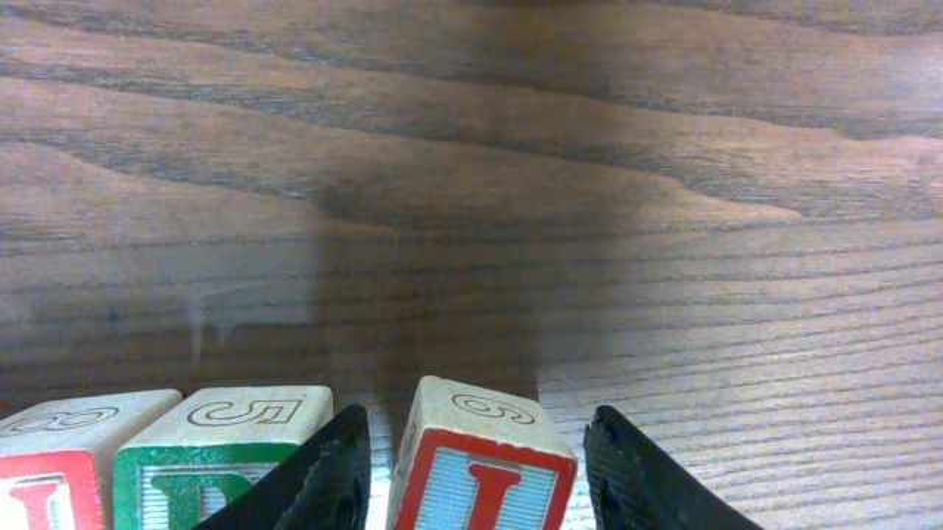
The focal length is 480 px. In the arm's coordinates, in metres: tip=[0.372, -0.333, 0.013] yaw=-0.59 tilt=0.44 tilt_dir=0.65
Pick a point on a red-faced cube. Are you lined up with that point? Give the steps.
Red-faced cube: at (64, 436)
Going straight down, the gripper lands at: (470, 434)
Offset right in the image: about -0.071 m
Offset up in the image: about 0.003 m
Image right, in the arm's axes = (cos(yaw), sin(yaw)) = (cos(-0.59), sin(-0.59)) = (0.831, -0.556)
Image up, in the arm's axes = (-sin(yaw), cos(yaw)) = (0.556, 0.831)
Move = offset right * image right + offset up * image up = -0.071 * (0.831, -0.556) + 0.003 * (0.556, 0.831) = (-0.057, 0.042) m
New position = tip + move = (0.372, -0.333) + (-0.057, 0.042) = (0.315, -0.291) m
Length of the move = sqrt((-0.057)^2 + 0.042^2) = 0.071 m
Lined up (within 0.02 m)? 0.071 >= 0.02, so no
